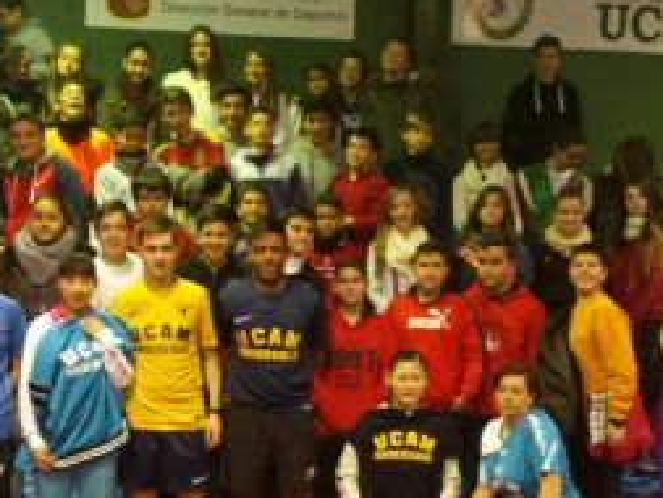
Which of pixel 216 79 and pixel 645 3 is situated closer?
pixel 216 79

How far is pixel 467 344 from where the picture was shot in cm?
845

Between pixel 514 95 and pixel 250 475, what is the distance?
5.46 meters

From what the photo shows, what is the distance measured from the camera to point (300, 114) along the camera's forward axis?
1187 centimetres

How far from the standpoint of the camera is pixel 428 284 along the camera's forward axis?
8476 mm

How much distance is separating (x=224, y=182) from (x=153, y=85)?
1755 millimetres

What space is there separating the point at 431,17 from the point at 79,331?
259 inches

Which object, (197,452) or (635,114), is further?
(635,114)

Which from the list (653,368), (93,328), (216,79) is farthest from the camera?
(216,79)

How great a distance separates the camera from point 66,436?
7631 mm

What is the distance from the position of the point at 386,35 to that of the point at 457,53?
2.14 ft

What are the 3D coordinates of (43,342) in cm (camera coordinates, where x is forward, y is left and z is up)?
(761, 145, -47)

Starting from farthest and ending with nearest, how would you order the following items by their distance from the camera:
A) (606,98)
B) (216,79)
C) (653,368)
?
(606,98) > (216,79) > (653,368)

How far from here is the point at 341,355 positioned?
8543 millimetres

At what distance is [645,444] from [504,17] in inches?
220

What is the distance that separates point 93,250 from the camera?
9.39m

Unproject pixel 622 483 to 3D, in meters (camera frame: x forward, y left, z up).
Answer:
(9.64, -1.82, -1.47)

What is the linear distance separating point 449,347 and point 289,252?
3.42 feet

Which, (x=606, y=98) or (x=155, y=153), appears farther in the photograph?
(x=606, y=98)

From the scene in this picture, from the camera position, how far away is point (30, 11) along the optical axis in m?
12.4

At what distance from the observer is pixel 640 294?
10.3 meters

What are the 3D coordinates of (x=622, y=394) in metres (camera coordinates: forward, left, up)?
(8.89, -1.67, -0.84)

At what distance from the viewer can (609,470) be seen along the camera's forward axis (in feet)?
29.8
